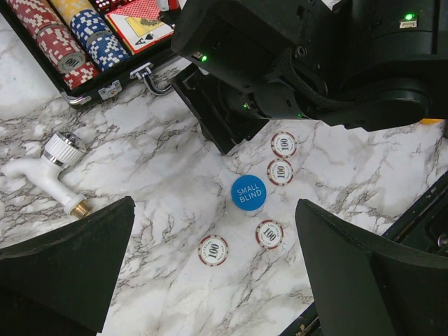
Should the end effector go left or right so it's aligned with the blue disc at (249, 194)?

right

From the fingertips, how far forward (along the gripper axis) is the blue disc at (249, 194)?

14.0 centimetres

